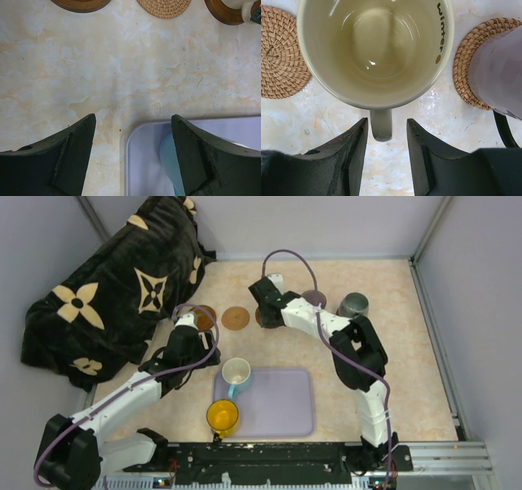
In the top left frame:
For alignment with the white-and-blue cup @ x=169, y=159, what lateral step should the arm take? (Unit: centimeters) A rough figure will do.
4 cm to the right
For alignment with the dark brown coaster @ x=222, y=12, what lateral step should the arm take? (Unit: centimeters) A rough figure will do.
14 cm to the right
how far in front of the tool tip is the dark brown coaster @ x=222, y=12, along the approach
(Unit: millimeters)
191 mm
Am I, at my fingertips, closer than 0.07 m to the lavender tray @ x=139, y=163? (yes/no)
No
